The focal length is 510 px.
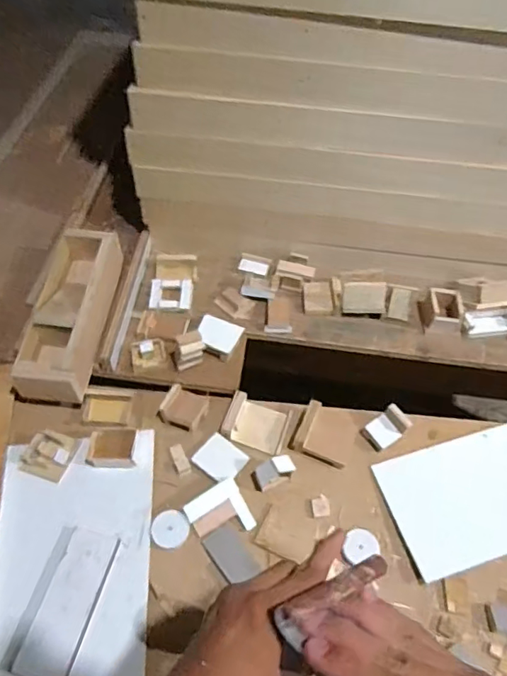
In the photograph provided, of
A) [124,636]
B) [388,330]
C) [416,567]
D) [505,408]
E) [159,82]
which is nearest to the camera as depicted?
[124,636]

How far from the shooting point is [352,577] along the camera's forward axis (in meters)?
0.33

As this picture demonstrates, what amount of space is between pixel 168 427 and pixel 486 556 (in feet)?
1.73

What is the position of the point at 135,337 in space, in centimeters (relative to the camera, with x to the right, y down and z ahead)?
(-21.6, -0.1, 94.2)

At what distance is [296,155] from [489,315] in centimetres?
48.4

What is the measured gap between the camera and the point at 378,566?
0.35m

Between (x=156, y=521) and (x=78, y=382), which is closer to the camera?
(x=156, y=521)

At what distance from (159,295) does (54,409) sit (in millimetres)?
280

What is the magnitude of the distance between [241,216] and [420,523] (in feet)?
2.15

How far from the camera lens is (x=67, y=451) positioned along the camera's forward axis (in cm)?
82.6

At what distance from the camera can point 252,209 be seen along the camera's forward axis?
3.431 ft

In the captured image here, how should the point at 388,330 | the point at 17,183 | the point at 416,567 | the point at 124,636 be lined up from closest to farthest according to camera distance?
the point at 124,636 → the point at 416,567 → the point at 388,330 → the point at 17,183

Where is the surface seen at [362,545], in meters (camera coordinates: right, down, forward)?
(0.164, 0.310, 0.771)

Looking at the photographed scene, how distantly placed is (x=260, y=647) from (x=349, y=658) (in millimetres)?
55

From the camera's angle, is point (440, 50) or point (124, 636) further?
point (440, 50)

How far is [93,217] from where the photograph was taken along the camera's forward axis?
1096mm

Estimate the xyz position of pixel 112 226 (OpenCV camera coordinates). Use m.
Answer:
(-0.306, -0.242, 1.115)

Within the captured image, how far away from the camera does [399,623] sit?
31.5 cm

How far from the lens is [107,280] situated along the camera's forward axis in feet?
3.10

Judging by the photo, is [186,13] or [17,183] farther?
[17,183]

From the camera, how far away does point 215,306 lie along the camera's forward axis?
100.7 centimetres

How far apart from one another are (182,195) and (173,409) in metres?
0.41

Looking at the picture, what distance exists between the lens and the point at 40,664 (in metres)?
0.66
